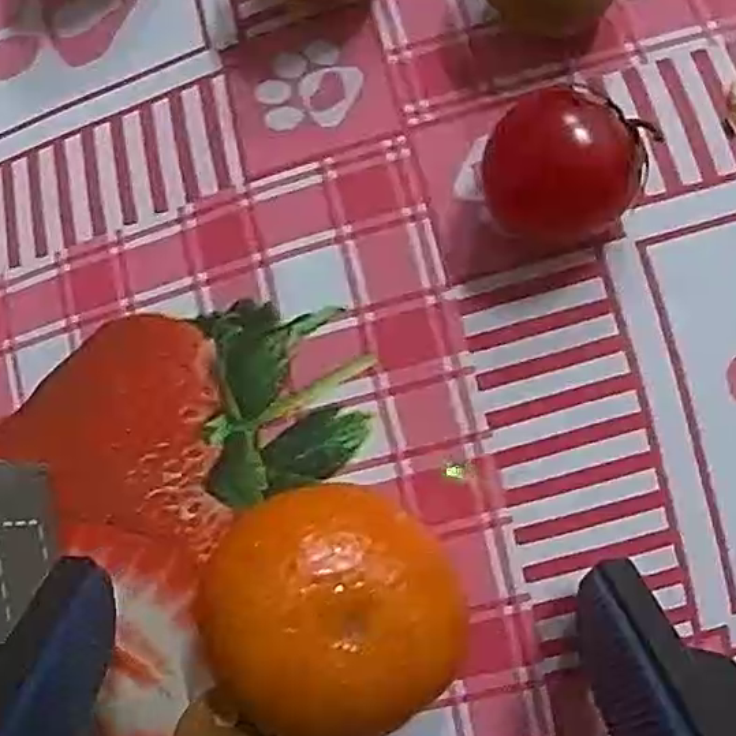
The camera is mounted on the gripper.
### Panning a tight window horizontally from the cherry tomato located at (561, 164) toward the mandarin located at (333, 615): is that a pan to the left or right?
Left.

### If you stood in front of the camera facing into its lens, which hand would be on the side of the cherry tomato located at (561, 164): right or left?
Left.

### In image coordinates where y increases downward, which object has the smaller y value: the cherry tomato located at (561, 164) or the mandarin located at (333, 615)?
The cherry tomato.

